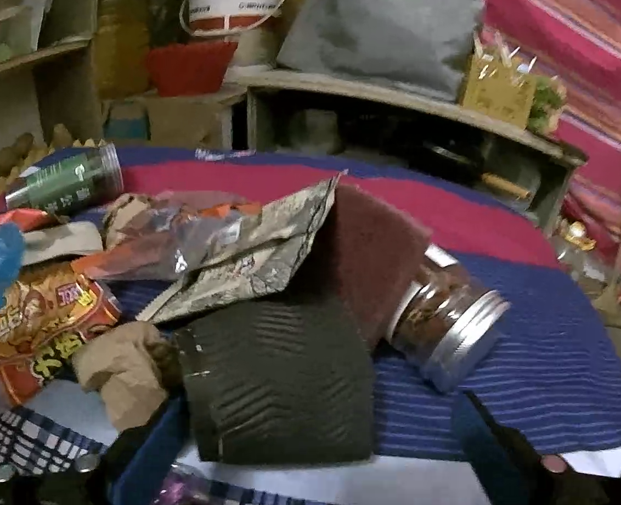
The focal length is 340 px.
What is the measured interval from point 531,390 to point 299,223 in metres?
0.16

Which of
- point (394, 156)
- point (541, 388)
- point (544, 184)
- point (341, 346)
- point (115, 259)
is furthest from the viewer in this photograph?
point (394, 156)

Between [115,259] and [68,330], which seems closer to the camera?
[68,330]

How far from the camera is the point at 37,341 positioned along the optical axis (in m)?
0.14

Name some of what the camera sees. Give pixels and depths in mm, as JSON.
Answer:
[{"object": "metal-lidded jar", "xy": [450, 320], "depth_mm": 140}, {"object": "orange snack wrapper", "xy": [44, 325], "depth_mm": 153}, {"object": "foil packet", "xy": [252, 254], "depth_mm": 170}, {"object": "brown paper scrap", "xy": [126, 370], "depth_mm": 109}]

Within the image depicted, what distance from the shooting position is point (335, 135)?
0.81 meters

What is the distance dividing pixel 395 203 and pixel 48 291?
28.9 centimetres

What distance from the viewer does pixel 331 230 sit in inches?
6.44

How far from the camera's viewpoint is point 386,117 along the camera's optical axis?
31.07 inches

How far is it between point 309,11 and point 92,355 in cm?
90.4

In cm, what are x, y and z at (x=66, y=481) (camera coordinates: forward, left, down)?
(4.8, 5.7, 4.9)

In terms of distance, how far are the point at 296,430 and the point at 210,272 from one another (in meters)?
0.11

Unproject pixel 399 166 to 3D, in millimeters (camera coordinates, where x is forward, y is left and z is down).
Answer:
(815, -221, -220)

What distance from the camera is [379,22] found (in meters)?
0.61

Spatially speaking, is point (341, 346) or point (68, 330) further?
point (68, 330)

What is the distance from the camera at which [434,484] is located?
4.56 inches

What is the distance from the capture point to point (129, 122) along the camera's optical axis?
2.144 ft

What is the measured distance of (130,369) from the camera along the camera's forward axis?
0.11m
